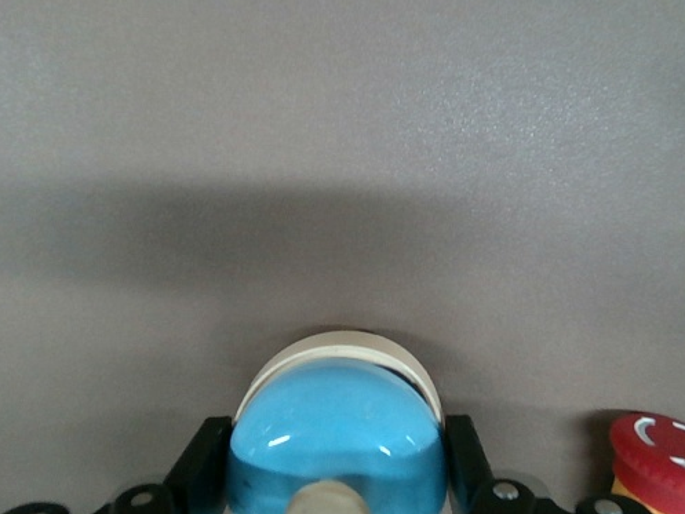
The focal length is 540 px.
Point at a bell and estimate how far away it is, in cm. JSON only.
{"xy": [335, 449], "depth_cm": 11.9}
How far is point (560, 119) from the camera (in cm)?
15.3
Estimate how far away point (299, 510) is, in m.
0.114
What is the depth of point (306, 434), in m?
0.120
